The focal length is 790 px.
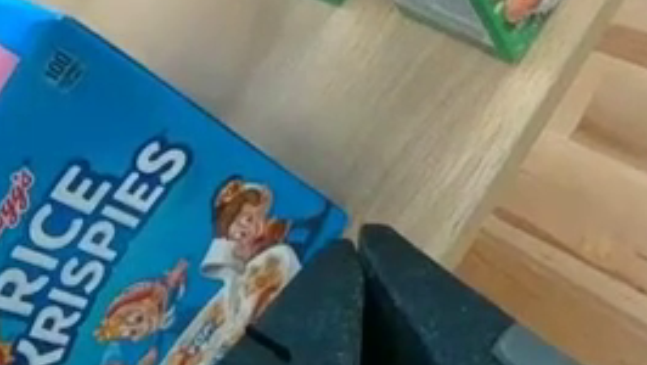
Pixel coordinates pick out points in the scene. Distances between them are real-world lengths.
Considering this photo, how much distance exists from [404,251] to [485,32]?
0.420 feet

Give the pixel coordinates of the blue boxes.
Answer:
(49,256)

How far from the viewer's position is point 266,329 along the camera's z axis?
74 millimetres

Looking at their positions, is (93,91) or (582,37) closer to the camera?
(93,91)

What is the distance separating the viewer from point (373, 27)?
0.806 ft

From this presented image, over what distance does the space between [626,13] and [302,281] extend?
32.9cm

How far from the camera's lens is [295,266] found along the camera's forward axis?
212mm

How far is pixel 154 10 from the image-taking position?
0.29 m

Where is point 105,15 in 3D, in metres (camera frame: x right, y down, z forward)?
(-0.086, -0.066, 0.303)

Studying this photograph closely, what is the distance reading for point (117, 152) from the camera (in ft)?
0.49

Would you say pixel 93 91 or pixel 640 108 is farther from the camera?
pixel 640 108

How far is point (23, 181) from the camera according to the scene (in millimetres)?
135

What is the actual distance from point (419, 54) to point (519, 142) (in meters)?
0.04

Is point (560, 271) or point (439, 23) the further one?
point (560, 271)

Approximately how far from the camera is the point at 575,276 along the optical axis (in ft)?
1.12

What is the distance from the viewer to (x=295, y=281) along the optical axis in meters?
0.09

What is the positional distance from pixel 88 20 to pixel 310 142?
0.12 meters

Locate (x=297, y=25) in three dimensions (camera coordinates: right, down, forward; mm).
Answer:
(-9, -52, 259)
